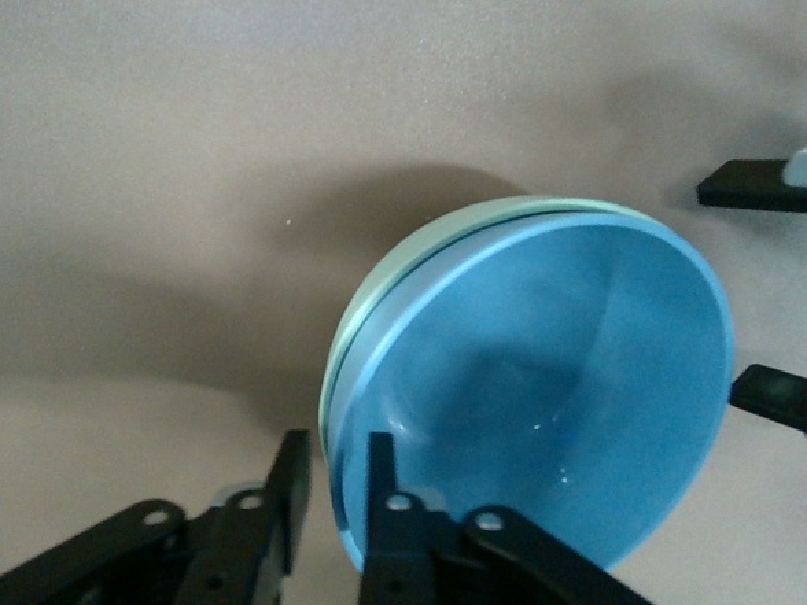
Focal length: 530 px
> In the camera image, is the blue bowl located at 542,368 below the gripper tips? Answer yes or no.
No
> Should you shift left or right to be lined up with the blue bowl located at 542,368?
Right
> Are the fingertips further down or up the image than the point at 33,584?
Up
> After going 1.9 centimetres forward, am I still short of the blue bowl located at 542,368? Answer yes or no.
Yes
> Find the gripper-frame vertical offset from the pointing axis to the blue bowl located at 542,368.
Up 2.4 centimetres
